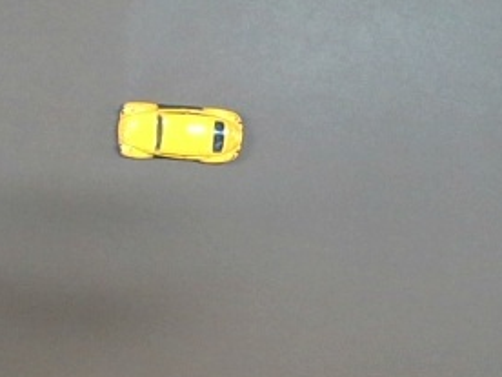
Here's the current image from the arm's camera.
For a two-finger grasp, how wide is the yellow beetle car at pixel (206, 135)?
Answer: ~0.043 m.
